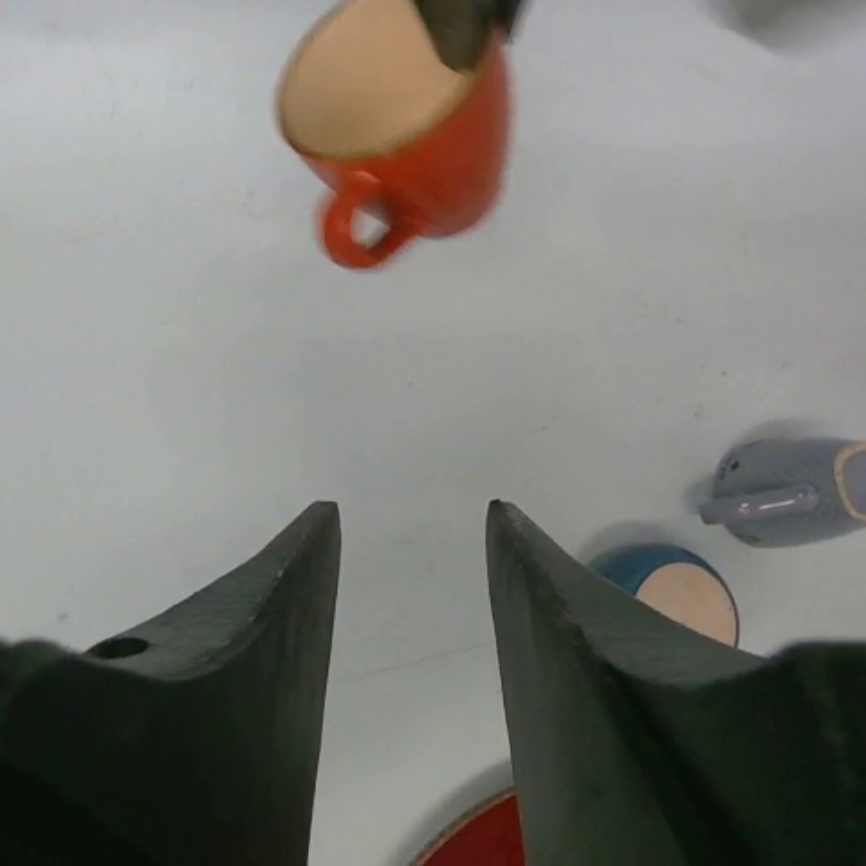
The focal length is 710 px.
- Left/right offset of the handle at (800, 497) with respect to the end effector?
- 21.1 cm right
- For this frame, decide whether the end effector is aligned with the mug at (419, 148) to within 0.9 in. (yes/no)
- no
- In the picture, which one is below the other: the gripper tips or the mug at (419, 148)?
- the gripper tips
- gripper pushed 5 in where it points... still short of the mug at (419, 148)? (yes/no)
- no
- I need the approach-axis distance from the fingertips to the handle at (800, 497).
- 13.6 cm
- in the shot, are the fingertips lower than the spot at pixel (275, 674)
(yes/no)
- no
